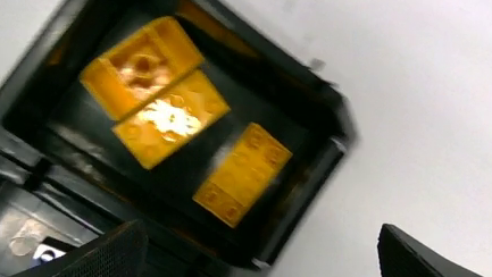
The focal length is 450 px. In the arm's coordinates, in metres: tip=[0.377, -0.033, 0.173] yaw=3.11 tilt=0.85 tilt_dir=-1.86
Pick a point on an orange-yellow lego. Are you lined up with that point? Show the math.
Orange-yellow lego: at (227, 194)
Where the gripper would land if lowered vertically: (208, 190)
Offset right in the picture ≈ 0.012 m
Offset up in the picture ≈ -0.003 m
Picture right, in the arm's axes = (cos(yaw), sin(yaw)) = (cos(3.11), sin(3.11)) = (-1.000, 0.032)
Picture up, in the arm's axes = (-sin(yaw), cos(yaw)) = (-0.032, -1.000)
Move = offset right × picture right + offset up × picture up = 0.012 × (-1.000, 0.032) + (-0.003) × (-0.032, -1.000) = (-0.012, 0.003) m
Goal = tip + move = (0.377, -0.033) + (-0.012, 0.003) = (0.365, -0.030) m
Length of the move = √((-0.012)² + 0.003²) = 0.012 m
Lined up (within 0.02 m)? 0.012 < 0.02, so yes
